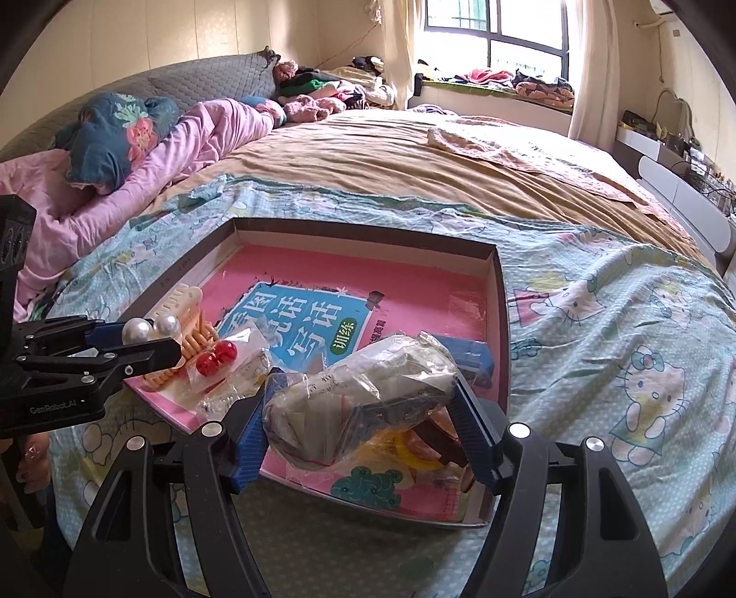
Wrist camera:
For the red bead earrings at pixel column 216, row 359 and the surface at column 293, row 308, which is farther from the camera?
The surface at column 293, row 308.
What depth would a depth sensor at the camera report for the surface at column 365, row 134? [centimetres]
83 centimeters.
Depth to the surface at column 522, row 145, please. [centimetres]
72 centimeters.
